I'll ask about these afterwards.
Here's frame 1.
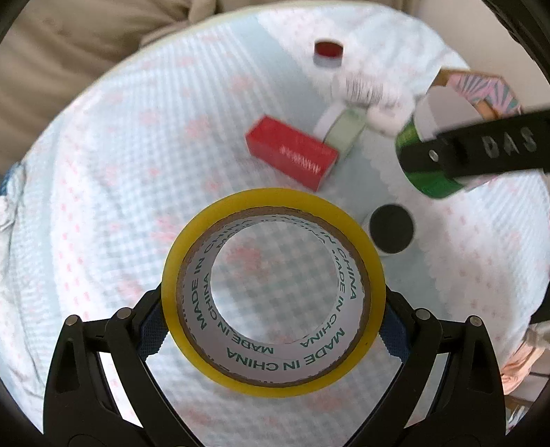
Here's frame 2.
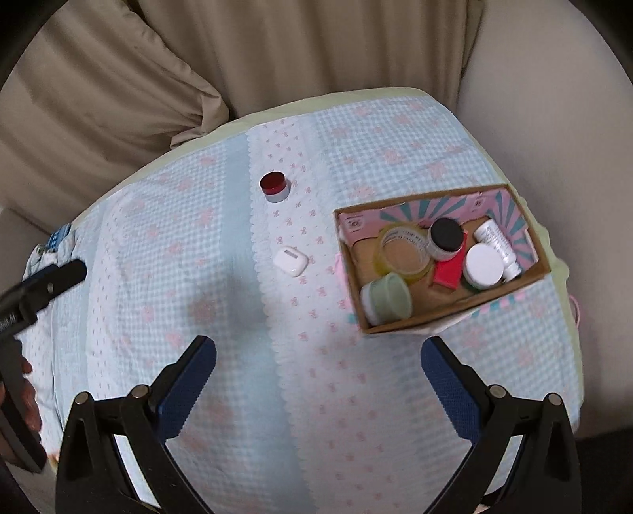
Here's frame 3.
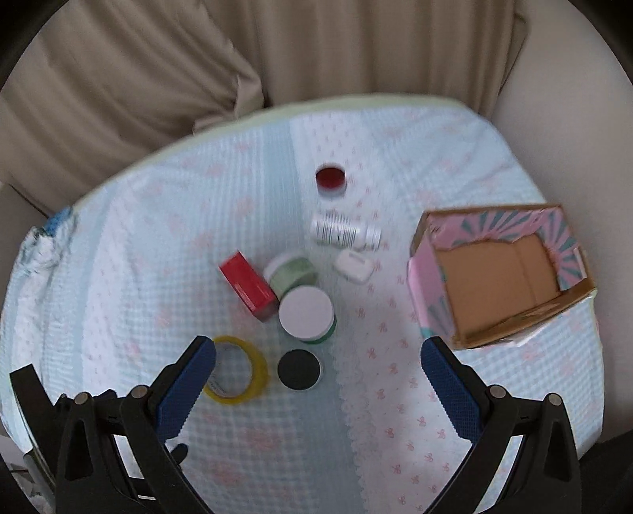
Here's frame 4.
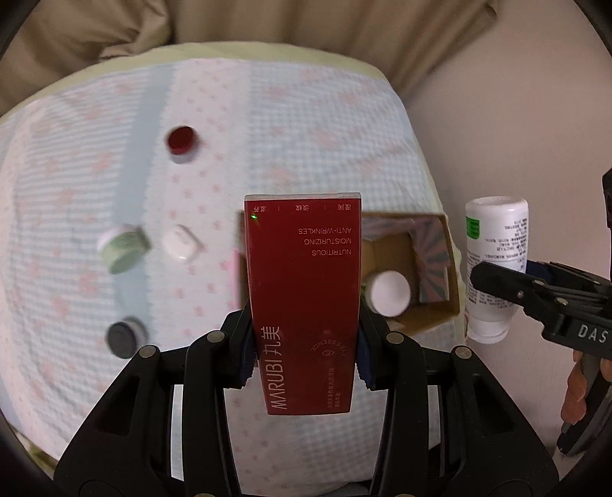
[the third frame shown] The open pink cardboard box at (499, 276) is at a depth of 0.32 metres.
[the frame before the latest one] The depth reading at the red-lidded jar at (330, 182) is 0.40 metres.
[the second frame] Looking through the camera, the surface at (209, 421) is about 0.33 metres away.
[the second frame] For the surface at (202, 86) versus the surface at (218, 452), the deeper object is the surface at (202, 86).
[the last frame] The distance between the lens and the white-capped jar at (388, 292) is 0.33 metres.
